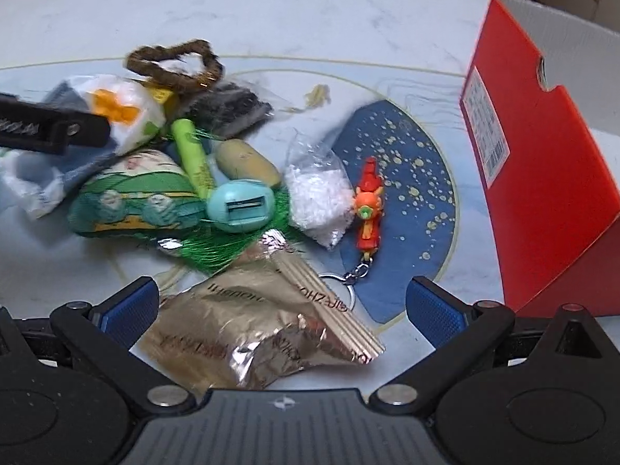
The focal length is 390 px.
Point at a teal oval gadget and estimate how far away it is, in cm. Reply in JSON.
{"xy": [238, 205], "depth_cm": 22.1}
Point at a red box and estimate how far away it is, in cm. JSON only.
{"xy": [587, 137], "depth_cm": 14.0}
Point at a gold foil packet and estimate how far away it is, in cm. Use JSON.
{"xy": [261, 321], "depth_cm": 15.7}
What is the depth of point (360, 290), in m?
0.212
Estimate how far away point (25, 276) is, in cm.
21.0
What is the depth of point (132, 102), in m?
0.218
